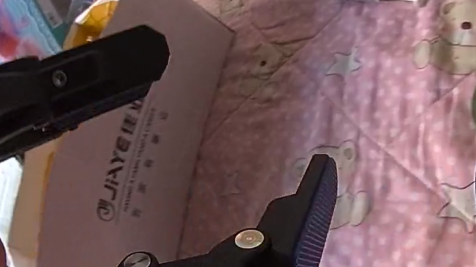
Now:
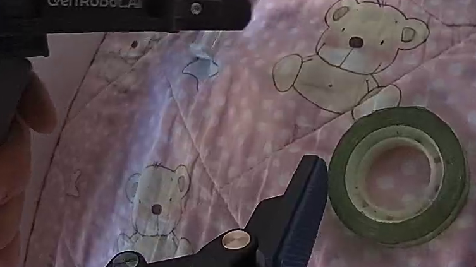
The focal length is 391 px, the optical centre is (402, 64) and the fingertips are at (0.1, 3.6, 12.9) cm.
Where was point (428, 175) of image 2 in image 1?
out of view
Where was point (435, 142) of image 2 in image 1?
out of view
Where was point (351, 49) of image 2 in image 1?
[464, 31]
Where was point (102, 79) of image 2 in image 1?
[238, 97]
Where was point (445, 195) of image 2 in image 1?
out of view
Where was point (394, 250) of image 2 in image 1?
out of view
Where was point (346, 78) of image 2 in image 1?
[466, 51]
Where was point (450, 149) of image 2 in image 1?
out of view
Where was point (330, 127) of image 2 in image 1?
[463, 84]
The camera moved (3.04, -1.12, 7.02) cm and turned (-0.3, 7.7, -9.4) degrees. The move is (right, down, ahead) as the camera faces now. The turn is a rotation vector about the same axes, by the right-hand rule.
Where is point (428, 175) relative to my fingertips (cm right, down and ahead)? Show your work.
Match in image 1: out of view, so can't triangulate
Depth ≈ 12.4 cm
Right of the camera = (x - centre x) × depth / focal length = (428 - 402) × 12.4 / 391 = 0.8 cm
Down from the camera = (y - centre y) × depth / focal length = (175 - 64) × 12.4 / 391 = 3.5 cm
Offset = (right, down, depth) - fingertips = (0.8, 3.5, 12.4) - (0.1, 3.6, 12.9) = (0.7, -0.1, -0.5) cm
Between the fingers? yes
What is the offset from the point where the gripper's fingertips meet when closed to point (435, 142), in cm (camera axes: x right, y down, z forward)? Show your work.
Match in image 1: out of view, so can't triangulate
Depth ≈ 12.4 cm
Right of the camera = (x - centre x) × depth / focal length = (435 - 402) × 12.4 / 391 = 1.0 cm
Down from the camera = (y - centre y) × depth / focal length = (142 - 64) × 12.4 / 391 = 2.5 cm
Offset = (right, down, depth) - fingertips = (1.0, 2.5, 12.4) - (0.1, 3.6, 12.9) = (0.9, -1.1, -0.5) cm
Between the fingers? maybe
